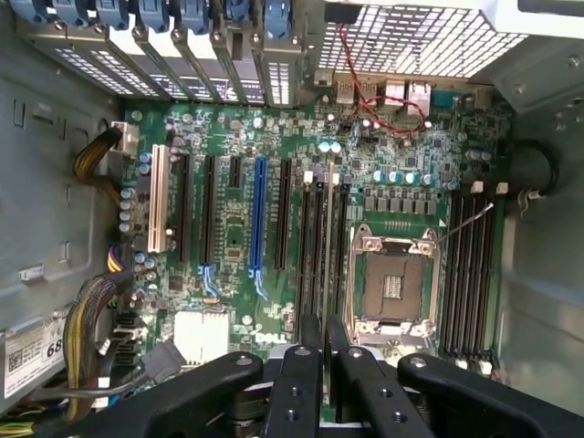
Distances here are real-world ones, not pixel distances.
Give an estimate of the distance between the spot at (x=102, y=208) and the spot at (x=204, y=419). I'd say 23.4cm.
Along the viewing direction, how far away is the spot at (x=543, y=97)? Maybe 22.0cm.
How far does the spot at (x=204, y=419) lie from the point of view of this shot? Close to 9.0cm.
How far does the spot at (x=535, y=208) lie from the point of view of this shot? Around 27.0cm.
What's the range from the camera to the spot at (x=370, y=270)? Roughly 30.0cm from the viewpoint.
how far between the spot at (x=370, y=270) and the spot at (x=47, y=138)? 24.6cm or so.
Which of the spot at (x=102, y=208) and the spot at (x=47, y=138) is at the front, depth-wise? It's the spot at (x=47, y=138).
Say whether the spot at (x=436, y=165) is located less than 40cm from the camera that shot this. Yes
